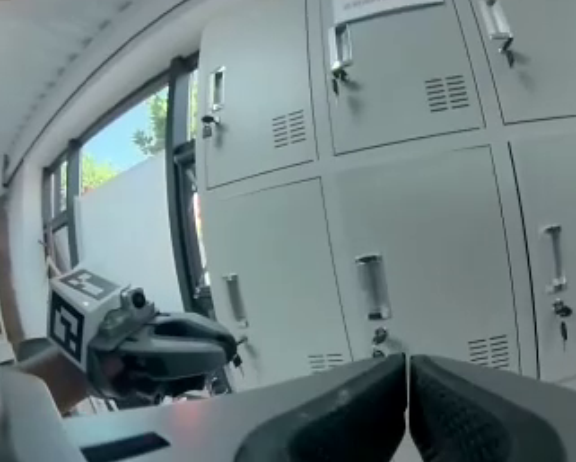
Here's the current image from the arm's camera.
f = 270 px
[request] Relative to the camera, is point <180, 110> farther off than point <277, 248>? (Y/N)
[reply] Y
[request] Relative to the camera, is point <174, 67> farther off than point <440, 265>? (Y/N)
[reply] Y
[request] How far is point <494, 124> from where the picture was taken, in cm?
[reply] 32.3
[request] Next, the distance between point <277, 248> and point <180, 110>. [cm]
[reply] 160.0
